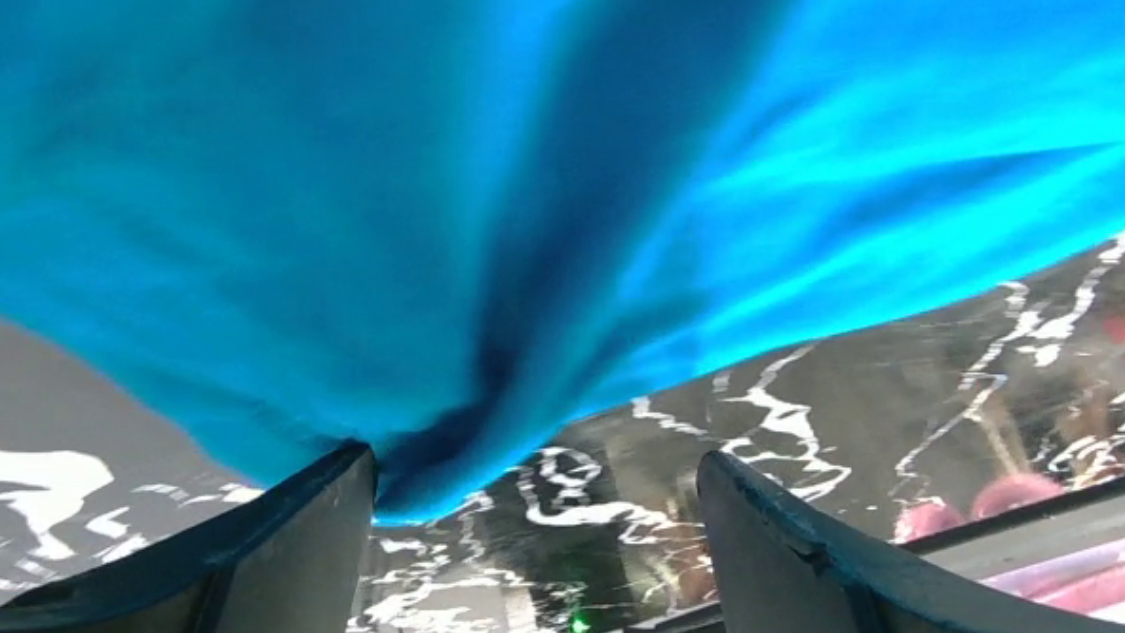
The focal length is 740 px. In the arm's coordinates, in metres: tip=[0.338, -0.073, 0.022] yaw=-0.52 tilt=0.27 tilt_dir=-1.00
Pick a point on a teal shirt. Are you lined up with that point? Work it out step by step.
Teal shirt: pixel (502, 132)
Going straight down, the gripper lands at: (526, 437)
Error right in the picture ≈ -0.002 m
Error up in the picture ≈ 0.074 m
Picture right, in the arm's axes = (cos(yaw), sin(yaw)) = (cos(-0.52), sin(-0.52)) = (0.868, -0.497)
Picture up, in the arm's axes = (-sin(yaw), cos(yaw)) = (0.497, 0.868)
Move = error right × picture right + error up × picture up = -0.002 × (0.868, -0.497) + 0.074 × (0.497, 0.868) = (0.035, 0.065) m
Target = tip + move = (0.338, -0.073) + (0.035, 0.065) = (0.373, -0.008) m
Length of the move = √(0.035² + 0.065²) = 0.074 m
Lined up (within 0.02 m)? 0.074 ≥ 0.02, so no
